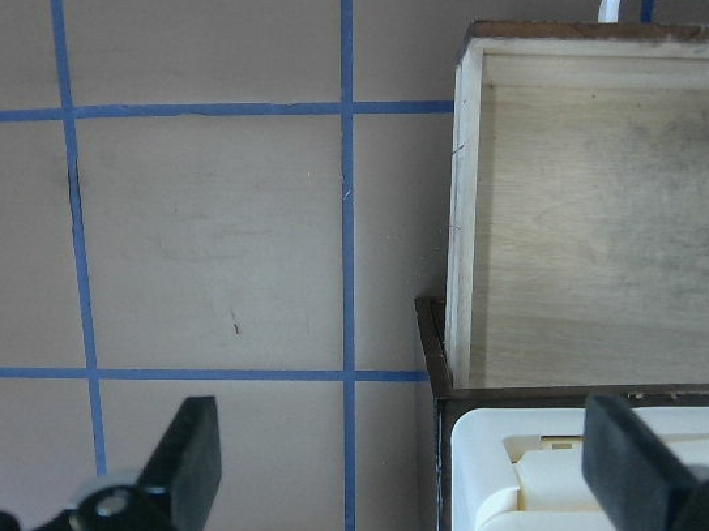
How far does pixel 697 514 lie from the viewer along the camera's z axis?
0.303 feet

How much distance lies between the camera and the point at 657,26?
0.322 metres

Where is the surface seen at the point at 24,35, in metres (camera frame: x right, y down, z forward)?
(-0.278, -0.193, 0.510)

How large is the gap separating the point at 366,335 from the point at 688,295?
0.260 m

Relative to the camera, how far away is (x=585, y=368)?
1.337 ft

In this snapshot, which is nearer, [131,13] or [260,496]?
[131,13]

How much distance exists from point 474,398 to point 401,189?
0.233 m

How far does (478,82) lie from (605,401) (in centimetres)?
26.3

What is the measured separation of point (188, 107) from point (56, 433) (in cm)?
33.5

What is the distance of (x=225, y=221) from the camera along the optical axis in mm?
533

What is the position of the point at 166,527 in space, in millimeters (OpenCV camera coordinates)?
(-28, 38, 90)

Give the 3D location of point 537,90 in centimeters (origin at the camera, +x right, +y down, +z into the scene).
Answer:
(11.9, -11.4, 39.4)

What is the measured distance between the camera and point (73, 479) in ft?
1.951

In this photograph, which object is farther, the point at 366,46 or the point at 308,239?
the point at 308,239

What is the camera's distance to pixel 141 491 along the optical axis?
0.348 feet

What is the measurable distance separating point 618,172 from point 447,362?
166mm

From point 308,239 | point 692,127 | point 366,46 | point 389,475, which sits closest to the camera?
point 692,127

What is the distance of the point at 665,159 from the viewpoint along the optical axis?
39.3 cm

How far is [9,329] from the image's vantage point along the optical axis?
56.5cm

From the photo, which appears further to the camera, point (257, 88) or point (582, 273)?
point (257, 88)

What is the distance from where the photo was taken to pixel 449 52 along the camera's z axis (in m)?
0.495

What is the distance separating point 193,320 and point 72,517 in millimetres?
468

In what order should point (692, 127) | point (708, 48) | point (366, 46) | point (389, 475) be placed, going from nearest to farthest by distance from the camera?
point (708, 48) → point (692, 127) → point (366, 46) → point (389, 475)
